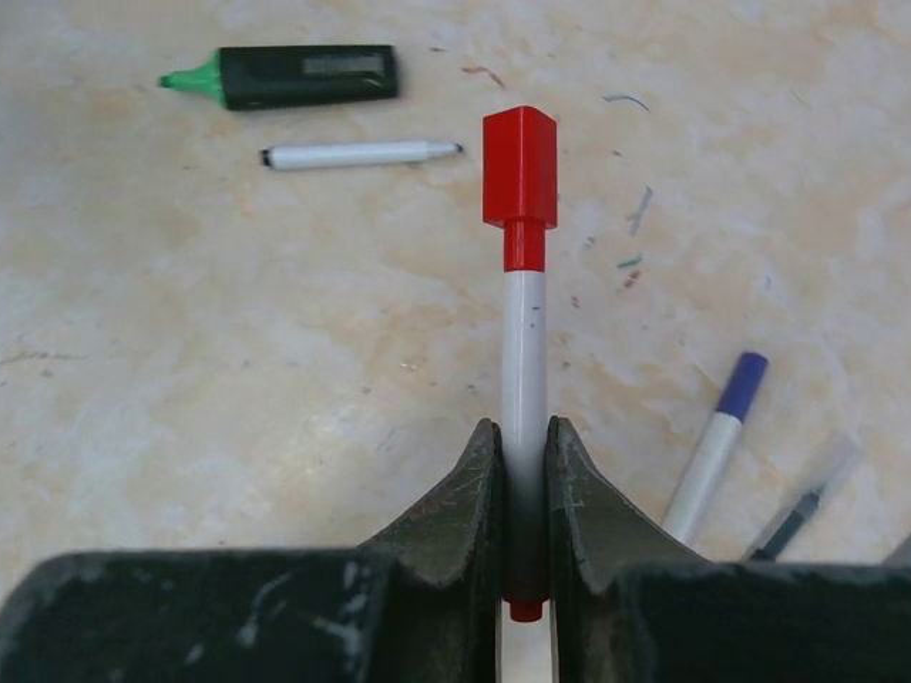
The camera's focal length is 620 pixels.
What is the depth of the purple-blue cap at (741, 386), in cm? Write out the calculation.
Physical size ≈ 2.9 cm
Edges: (729, 415), (756, 354)
Apparent size = √((756 − 729)² + (415 − 354)²) = 67 px
Distance from the camera = focal length × physical size / apparent size = 620 × 2.9 / 67 = 26.8 cm
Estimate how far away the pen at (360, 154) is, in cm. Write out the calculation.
Physical size ≈ 8.5 cm
Edges: (261, 158), (461, 151)
Apparent size = √((461 − 261)² + (158 − 151)²) = 200 px
Distance from the camera = focal length × physical size / apparent size = 620 × 8.5 / 200 = 26.4 cm
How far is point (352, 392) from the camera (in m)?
0.26
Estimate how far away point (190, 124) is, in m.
0.27
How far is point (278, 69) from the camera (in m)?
0.26
